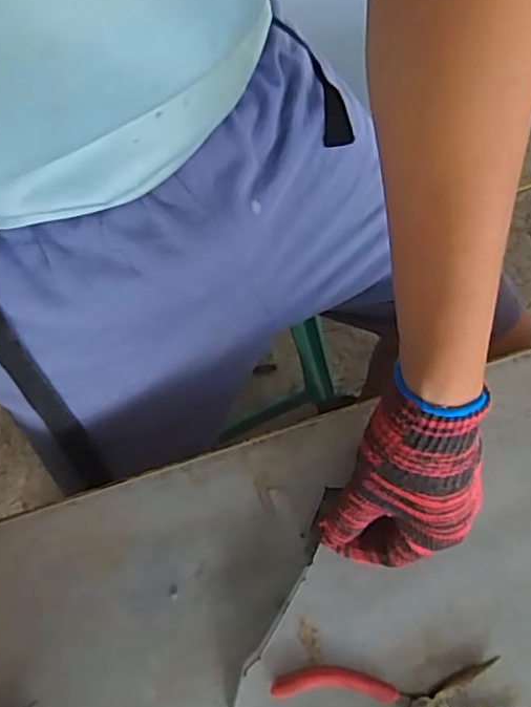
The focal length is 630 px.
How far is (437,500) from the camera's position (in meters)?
0.352

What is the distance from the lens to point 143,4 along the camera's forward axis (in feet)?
0.932

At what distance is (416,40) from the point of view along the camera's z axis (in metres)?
0.309

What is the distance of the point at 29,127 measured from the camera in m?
0.297

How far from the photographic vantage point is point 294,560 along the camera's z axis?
1.433 ft

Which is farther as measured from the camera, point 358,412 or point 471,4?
point 358,412

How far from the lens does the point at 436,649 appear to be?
16.39 inches

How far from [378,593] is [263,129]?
34.4cm

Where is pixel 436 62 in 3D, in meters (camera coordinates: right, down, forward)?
(0.081, -0.137, 0.306)

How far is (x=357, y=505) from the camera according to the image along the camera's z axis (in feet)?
1.250

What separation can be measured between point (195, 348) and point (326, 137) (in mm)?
194

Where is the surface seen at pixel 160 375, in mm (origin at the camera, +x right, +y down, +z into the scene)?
(-86, 18, 505)

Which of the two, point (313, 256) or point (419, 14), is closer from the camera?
point (419, 14)

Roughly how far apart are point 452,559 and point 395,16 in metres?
0.339

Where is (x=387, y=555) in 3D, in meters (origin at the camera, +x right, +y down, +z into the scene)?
(0.079, 0.131, 0.399)

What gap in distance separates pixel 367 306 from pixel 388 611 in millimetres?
275

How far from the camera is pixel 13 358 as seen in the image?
457 mm

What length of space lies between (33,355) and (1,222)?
104mm

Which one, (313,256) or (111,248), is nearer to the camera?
(111,248)

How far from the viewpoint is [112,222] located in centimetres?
43.2

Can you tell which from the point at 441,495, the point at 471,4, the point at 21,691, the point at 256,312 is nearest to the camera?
the point at 471,4

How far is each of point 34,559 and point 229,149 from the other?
0.326 meters

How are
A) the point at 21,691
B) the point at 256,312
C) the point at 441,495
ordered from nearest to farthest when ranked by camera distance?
the point at 441,495
the point at 21,691
the point at 256,312
